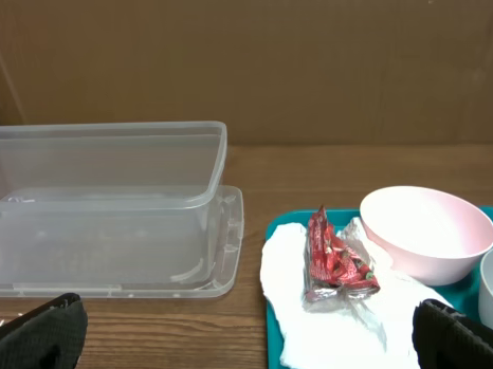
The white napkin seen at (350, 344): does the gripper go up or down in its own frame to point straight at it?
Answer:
In gripper coordinates, the vertical direction toward the white napkin seen at (350, 344) is down.
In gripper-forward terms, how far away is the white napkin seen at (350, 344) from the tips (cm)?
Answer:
It's 10.8 centimeters.
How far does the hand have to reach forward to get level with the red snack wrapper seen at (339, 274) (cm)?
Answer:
Looks like 16.8 centimeters.
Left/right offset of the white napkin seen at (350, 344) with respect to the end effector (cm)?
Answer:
Around 7.4 centimeters to the right.
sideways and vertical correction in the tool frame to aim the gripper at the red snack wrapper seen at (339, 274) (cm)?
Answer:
Move 7.7 centimeters to the right and 12.5 centimeters down.
